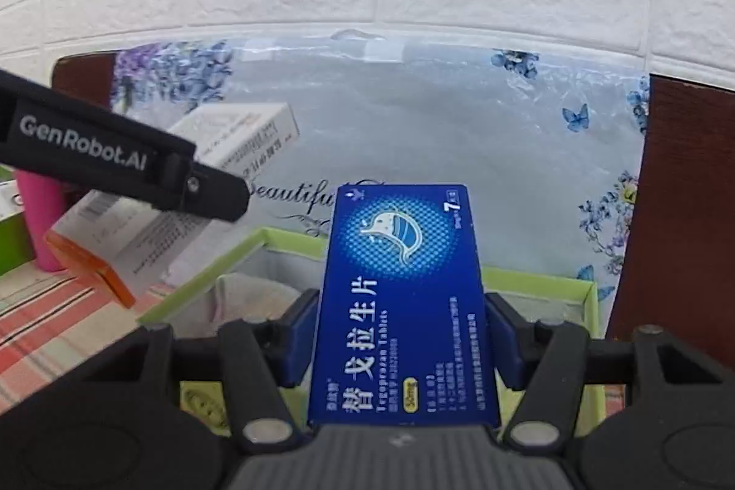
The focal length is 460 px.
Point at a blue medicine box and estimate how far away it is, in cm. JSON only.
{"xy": [404, 344], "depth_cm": 12.2}
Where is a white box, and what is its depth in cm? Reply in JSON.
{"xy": [115, 242], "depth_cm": 13.6}
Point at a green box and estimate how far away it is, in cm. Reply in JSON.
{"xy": [292, 258], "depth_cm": 38.4}
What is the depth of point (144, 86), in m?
0.388
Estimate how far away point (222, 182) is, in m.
0.143
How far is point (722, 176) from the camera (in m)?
0.266
